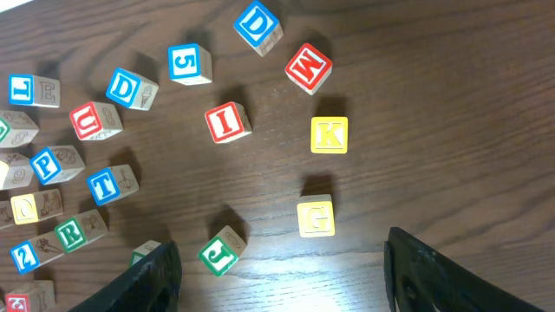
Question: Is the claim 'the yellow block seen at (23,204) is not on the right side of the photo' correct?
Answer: yes

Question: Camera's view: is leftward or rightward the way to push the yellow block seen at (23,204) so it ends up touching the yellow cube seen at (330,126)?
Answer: rightward

